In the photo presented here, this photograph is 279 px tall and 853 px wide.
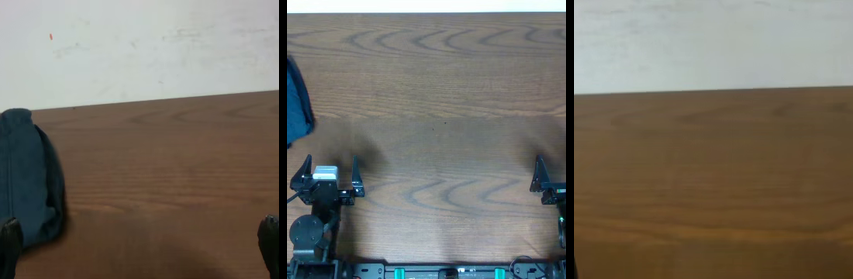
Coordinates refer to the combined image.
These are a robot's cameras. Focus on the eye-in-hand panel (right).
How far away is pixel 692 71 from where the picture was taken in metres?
0.60

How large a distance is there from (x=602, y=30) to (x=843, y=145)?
1.360 ft

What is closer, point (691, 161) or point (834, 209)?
point (834, 209)

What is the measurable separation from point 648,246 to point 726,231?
2.81 inches

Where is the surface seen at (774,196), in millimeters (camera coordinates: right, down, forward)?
(64, 59, 372)

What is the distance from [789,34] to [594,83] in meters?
0.34

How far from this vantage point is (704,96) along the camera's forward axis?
608 mm

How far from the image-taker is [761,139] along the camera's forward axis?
0.47 metres

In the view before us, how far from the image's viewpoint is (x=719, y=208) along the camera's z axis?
1.198ft

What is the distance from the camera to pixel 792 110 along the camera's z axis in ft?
1.75

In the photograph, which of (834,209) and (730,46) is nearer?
(834,209)

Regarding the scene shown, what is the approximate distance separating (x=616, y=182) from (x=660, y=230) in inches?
4.04

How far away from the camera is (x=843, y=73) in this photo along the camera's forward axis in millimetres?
573

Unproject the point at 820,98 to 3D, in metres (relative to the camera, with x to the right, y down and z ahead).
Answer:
(0.169, -0.065, 0.556)

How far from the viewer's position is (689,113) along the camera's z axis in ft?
1.82

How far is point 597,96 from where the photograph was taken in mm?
653

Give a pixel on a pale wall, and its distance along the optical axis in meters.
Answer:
[730, 7], 0.545 meters
